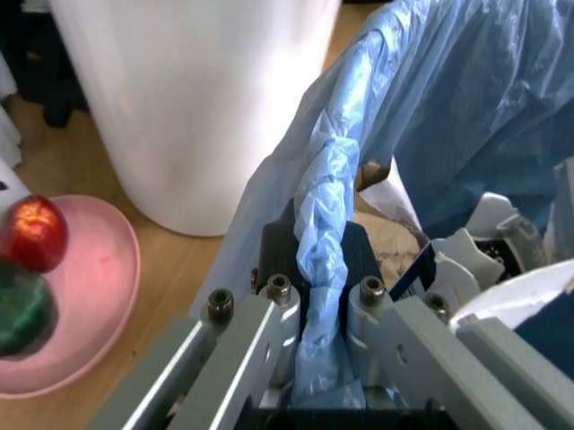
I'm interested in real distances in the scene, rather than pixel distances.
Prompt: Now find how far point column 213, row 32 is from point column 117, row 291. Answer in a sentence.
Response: Point column 117, row 291 and point column 213, row 32 sit about 30.5 cm from each other.

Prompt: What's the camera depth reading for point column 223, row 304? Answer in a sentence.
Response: Point column 223, row 304 has a depth from the camera of 9.4 cm.

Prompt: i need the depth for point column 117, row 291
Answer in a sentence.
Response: The camera's distance to point column 117, row 291 comes out to 41.1 cm.

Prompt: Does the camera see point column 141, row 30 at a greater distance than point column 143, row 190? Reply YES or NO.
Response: NO

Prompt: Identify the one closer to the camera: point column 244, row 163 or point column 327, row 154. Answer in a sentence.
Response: In the depth comparison of point column 244, row 163 and point column 327, row 154, the closer one is point column 327, row 154.

